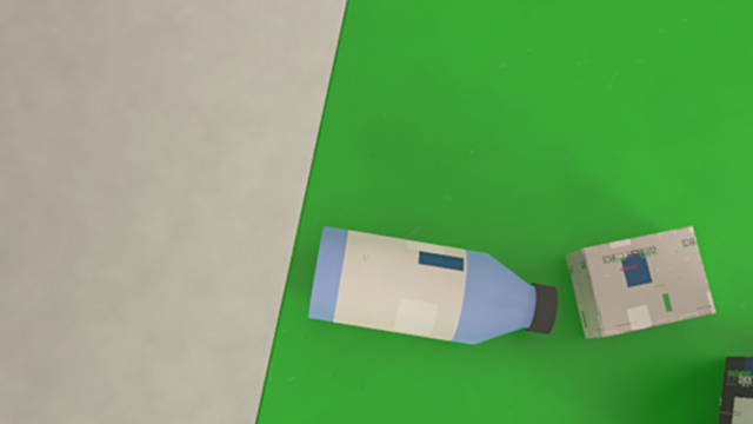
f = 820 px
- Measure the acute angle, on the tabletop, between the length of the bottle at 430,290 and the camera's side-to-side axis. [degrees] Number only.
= 9
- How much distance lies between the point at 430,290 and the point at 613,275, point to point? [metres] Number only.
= 0.117
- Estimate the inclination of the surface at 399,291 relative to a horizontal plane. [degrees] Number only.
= 13
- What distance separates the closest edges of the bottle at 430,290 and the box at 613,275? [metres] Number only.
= 0.021
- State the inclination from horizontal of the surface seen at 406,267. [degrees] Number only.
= 16
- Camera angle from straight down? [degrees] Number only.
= 11
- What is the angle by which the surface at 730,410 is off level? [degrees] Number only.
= 90
